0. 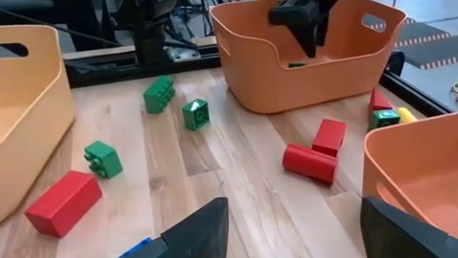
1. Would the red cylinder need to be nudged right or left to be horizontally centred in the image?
left
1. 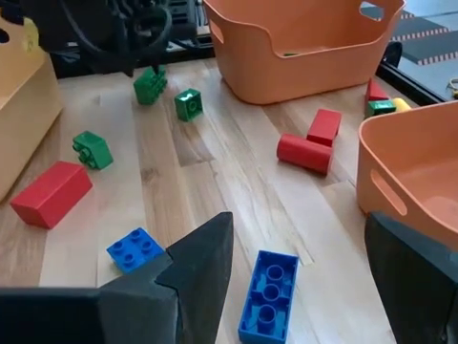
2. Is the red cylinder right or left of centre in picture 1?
right
